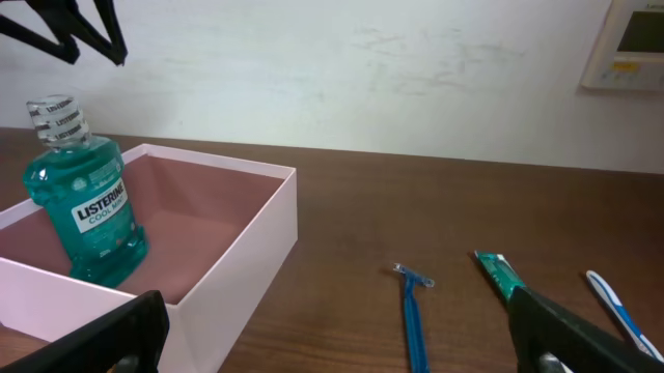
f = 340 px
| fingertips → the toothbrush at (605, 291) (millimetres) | 359 |
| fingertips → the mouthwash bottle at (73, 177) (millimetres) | 258 |
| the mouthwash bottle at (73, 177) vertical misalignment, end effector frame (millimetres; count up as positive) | -30 |
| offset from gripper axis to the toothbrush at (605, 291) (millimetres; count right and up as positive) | [267, -157] |
